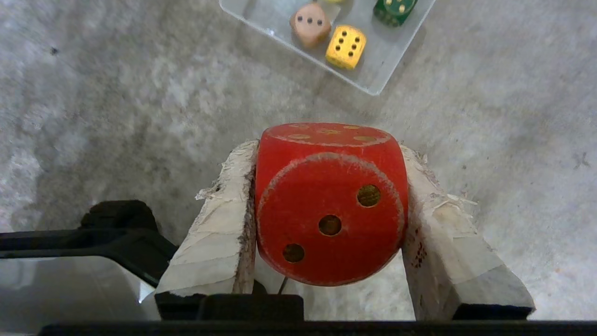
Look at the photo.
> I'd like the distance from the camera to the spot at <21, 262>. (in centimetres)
~30.5 cm
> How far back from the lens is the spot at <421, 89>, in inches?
~19.7 in
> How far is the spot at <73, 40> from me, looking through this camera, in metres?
~0.517 m
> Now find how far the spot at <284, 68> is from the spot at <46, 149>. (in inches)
~18.3 in
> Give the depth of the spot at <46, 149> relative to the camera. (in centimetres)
~55.1 cm
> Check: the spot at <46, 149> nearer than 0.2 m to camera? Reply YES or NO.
NO
